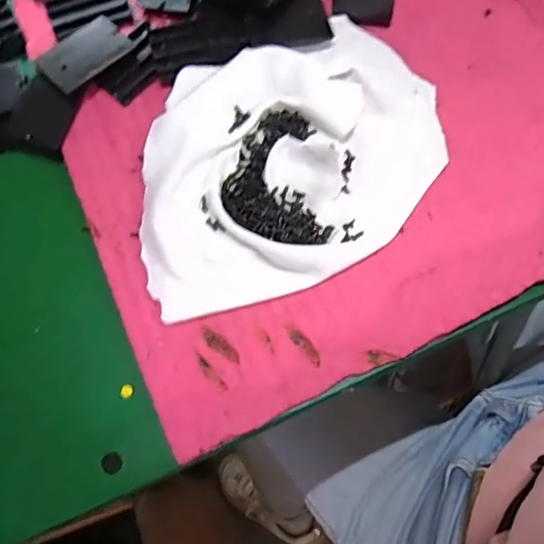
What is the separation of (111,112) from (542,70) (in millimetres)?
278

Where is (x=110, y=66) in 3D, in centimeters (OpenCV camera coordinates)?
(-10.2, -12.9, 35.0)

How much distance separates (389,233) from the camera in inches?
12.26

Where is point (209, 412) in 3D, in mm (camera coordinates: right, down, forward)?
(-35, 79, 285)

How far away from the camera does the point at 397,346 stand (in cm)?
29.5

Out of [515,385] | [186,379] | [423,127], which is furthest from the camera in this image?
[515,385]

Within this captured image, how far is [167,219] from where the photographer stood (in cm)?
31.6

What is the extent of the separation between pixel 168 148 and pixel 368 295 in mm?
149

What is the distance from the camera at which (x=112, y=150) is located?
335 mm

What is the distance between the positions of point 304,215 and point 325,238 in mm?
19

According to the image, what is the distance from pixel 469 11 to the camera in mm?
360

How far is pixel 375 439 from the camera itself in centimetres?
54.0

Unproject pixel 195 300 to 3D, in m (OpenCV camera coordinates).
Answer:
(-0.044, 0.018, 0.301)

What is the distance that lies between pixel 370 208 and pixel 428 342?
3.43 inches

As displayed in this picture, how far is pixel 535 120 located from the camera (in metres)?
0.335

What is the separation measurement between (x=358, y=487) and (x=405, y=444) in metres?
0.063

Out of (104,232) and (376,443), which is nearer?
(104,232)

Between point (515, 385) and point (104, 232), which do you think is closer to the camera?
point (104, 232)

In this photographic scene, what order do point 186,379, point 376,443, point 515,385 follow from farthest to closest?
1. point 376,443
2. point 515,385
3. point 186,379

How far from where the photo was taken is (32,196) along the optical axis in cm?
35.6

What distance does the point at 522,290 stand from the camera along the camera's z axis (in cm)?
30.1

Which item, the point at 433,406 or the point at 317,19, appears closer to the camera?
the point at 317,19

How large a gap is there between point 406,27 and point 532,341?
1.083ft
